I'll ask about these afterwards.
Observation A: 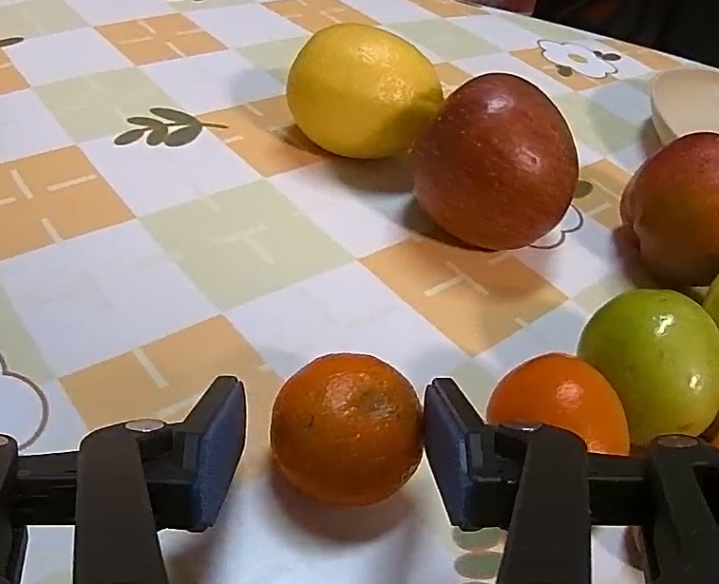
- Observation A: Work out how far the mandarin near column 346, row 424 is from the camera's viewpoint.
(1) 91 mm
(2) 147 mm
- (2)
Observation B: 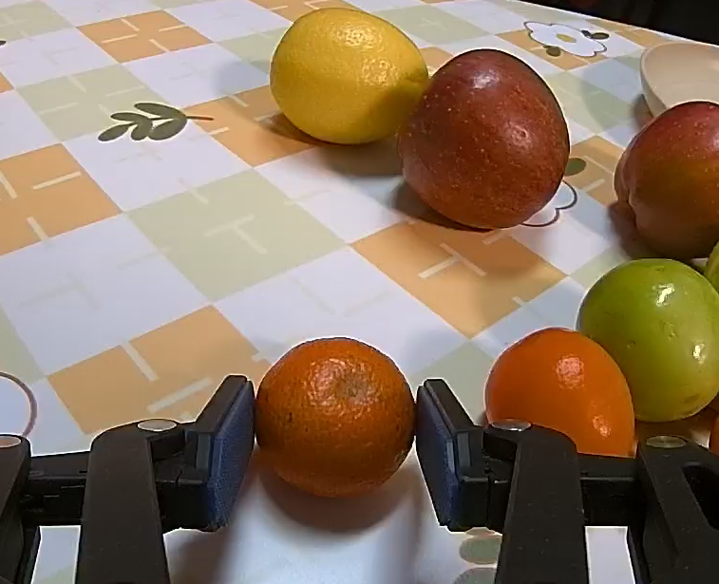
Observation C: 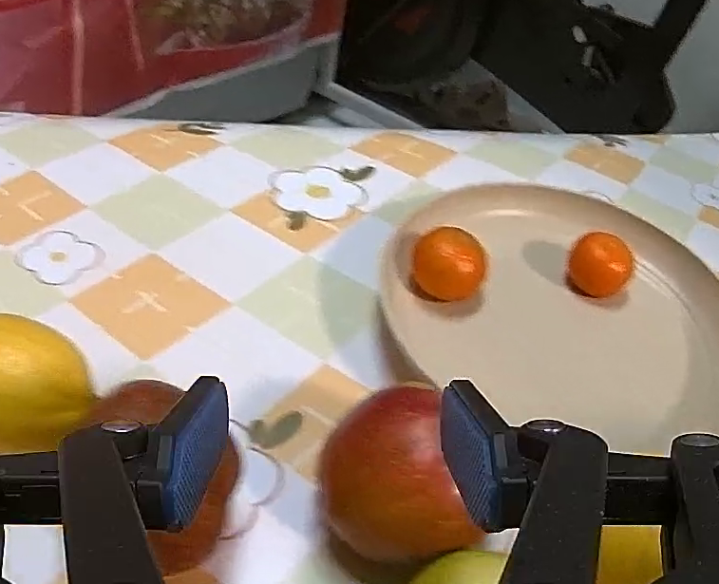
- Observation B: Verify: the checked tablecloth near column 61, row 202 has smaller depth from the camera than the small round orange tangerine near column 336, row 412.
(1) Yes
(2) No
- (2)
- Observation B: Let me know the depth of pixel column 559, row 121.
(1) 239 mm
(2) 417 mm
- (1)
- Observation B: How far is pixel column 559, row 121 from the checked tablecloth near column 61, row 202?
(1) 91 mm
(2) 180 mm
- (2)
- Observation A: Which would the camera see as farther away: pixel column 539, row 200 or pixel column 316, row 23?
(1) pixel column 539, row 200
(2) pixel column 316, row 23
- (2)
